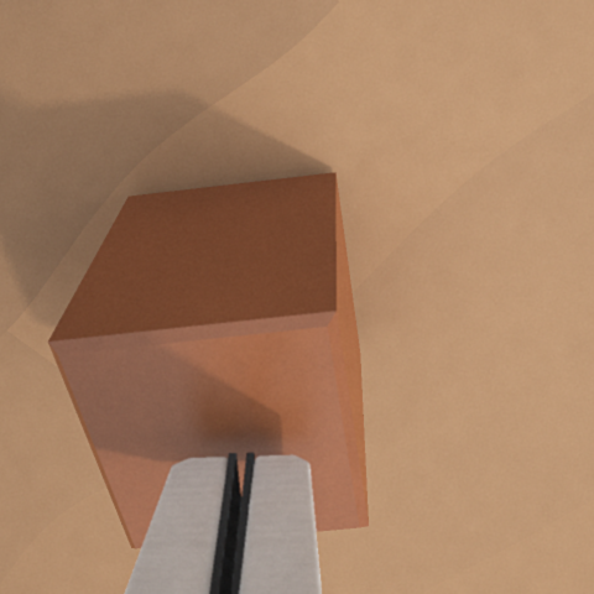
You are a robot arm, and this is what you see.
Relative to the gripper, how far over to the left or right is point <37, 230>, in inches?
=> Left: 1.4 in.
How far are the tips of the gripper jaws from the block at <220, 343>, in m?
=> 0.016 m.
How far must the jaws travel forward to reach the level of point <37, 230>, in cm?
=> 4.7 cm.
